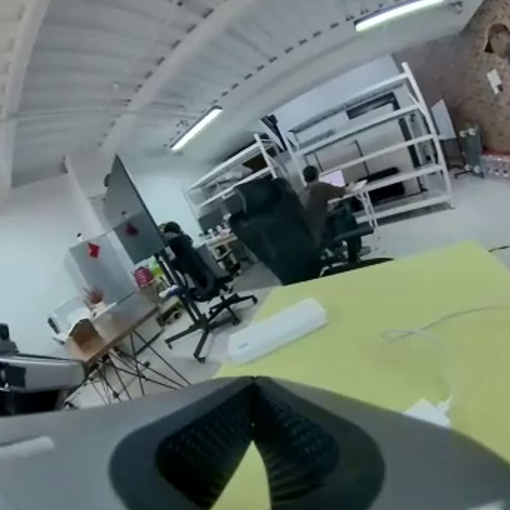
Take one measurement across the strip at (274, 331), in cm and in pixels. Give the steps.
True size ≈ 22.2 cm
Edges: (227, 353), (325, 309)
Apparent size = sqrt((325 - 227)^2 + (353 - 309)^2) = 107 px
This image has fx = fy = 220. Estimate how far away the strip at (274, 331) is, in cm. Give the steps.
Distance from the camera = focal length * true size / apparent size = 220 * 22.2 / 107 = 45.6 cm
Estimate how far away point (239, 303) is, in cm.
265.4
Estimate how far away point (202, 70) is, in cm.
231.5
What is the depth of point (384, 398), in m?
0.243
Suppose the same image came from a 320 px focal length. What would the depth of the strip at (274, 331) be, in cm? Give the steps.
Distance from the camera = focal length * true size / apparent size = 320 * 22.2 / 107 = 66.4 cm
